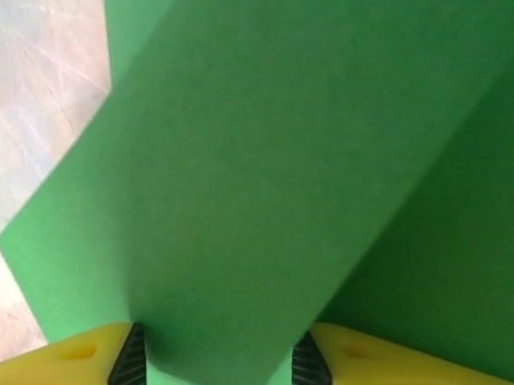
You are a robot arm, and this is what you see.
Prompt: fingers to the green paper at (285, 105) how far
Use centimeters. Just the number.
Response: 4.7

